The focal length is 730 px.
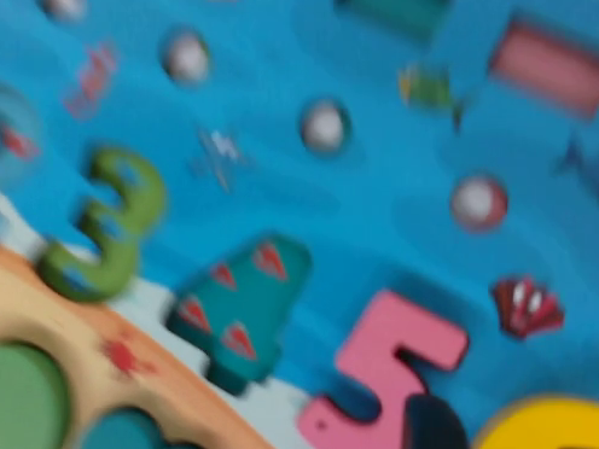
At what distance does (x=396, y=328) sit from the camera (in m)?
0.197

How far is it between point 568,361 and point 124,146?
13.8 centimetres

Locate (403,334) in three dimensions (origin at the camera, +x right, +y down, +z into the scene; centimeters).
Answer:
(2.8, 3.0, 19.6)

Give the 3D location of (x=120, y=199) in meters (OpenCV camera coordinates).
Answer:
(-0.054, -0.007, 0.217)

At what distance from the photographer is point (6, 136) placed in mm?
226

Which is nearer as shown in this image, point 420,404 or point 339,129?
point 420,404

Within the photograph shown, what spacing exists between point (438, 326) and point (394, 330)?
12mm

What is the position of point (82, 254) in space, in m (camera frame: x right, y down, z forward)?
(-0.065, 0.009, 0.217)

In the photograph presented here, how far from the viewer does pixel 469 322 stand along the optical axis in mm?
199

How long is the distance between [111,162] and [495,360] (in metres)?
0.124

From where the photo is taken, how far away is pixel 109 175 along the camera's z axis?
21.9 centimetres

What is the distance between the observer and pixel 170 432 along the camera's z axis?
0.679ft

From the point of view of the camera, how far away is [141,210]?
216 mm

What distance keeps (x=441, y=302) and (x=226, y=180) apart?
7.0 cm

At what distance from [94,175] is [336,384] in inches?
3.75

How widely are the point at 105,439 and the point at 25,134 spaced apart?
0.316 ft

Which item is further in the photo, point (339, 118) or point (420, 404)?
point (339, 118)

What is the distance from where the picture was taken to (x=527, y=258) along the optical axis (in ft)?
0.650

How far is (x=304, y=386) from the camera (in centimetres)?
20.3

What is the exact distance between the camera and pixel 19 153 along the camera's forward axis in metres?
0.224
